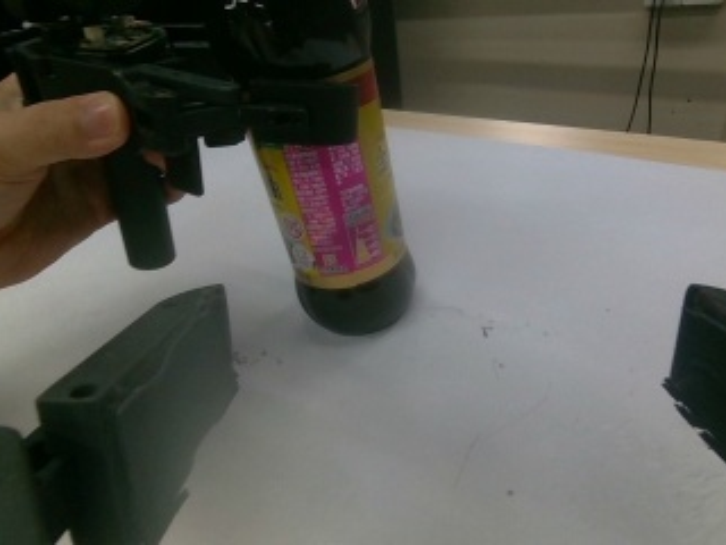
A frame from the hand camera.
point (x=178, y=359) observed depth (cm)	7.4
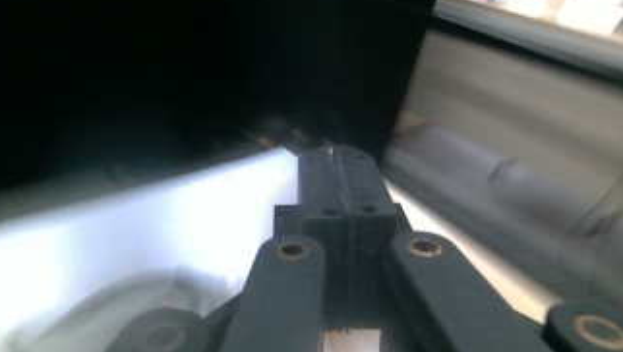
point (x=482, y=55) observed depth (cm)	144.8
